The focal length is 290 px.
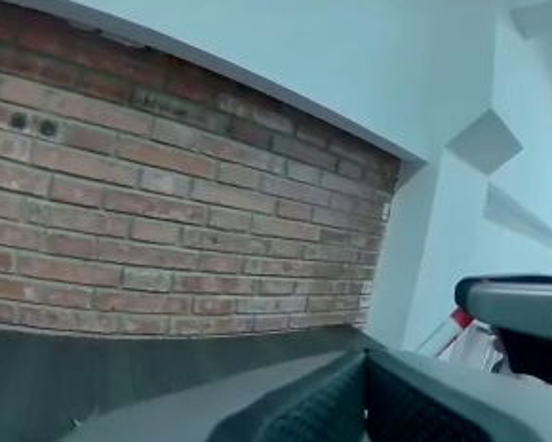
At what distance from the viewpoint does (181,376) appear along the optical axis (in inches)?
23.68

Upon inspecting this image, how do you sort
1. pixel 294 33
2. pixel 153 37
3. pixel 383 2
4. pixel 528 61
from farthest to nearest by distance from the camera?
pixel 528 61
pixel 383 2
pixel 294 33
pixel 153 37

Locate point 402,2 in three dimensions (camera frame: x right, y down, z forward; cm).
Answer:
(37.3, -72.6, 73.3)

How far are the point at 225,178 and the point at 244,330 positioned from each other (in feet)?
1.421

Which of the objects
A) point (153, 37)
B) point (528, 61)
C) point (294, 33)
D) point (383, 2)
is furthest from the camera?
point (528, 61)

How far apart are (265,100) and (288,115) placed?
7.9 centimetres

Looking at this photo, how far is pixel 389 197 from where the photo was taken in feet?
3.337

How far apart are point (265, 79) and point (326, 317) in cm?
76.6

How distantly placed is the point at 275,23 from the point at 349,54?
224 millimetres

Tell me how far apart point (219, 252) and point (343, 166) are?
1.523 ft

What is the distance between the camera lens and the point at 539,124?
4.651ft

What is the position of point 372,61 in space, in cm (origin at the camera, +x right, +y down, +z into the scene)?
(25.6, -46.2, 72.4)

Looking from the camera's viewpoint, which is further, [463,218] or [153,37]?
[463,218]

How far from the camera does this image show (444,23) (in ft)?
2.726

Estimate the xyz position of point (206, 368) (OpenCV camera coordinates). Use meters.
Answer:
(-0.171, 0.336, 0.646)

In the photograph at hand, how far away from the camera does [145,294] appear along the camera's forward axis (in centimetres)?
70.4

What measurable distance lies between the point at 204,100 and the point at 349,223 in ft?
1.926

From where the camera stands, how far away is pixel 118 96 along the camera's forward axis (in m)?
0.612

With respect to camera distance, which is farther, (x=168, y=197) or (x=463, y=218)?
(x=463, y=218)

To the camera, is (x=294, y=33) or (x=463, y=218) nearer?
(x=294, y=33)

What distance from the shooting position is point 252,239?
2.654ft

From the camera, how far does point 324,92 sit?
26.72 inches

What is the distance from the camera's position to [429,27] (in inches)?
31.60
